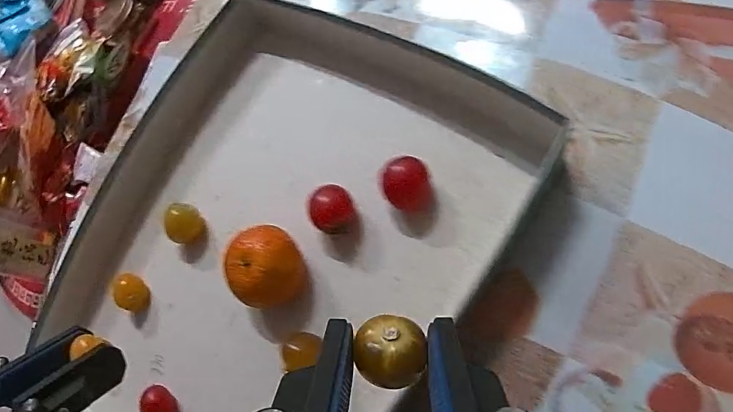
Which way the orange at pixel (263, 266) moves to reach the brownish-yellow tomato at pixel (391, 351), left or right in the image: right.
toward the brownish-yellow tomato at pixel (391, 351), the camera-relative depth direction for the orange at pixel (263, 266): closer
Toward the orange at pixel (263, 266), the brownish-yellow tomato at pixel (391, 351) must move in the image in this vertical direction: up.
